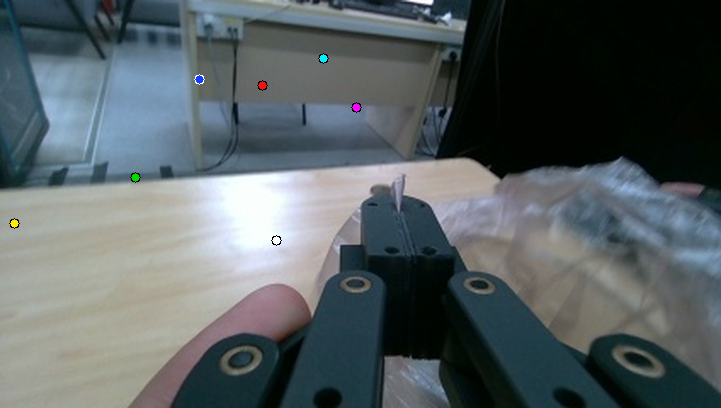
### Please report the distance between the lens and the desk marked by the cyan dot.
1.62 m.

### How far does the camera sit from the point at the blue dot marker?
1.46 m.

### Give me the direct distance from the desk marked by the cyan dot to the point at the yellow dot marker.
1.42 m.

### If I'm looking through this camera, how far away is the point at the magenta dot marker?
2.69 m.

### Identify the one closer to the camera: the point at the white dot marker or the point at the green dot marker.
The point at the white dot marker.

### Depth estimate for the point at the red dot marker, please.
1.57 m.

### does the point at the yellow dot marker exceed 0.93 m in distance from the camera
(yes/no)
No.

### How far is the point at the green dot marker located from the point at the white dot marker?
1.36 m.

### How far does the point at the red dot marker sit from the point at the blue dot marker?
0.25 m.

